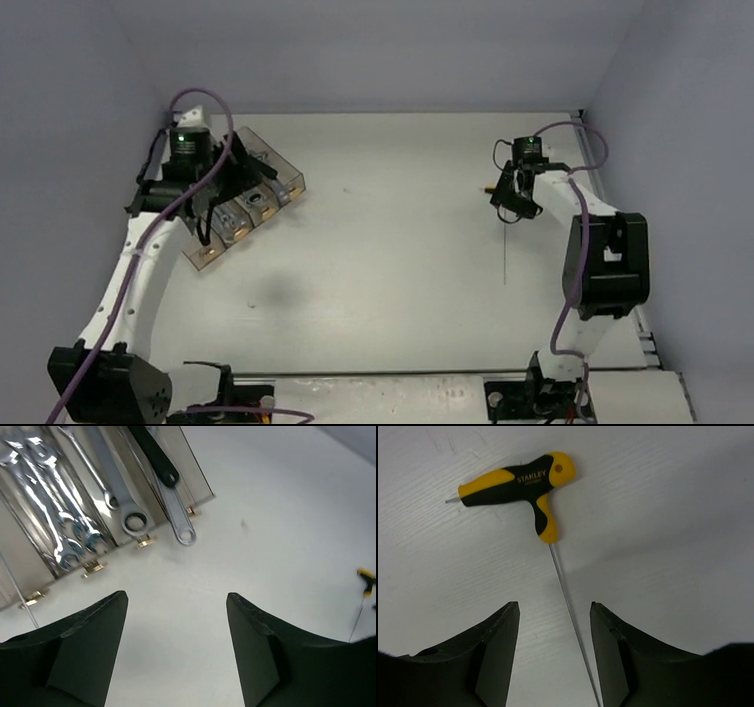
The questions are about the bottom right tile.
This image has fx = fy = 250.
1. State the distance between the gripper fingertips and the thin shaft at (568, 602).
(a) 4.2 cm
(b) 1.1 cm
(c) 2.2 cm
a
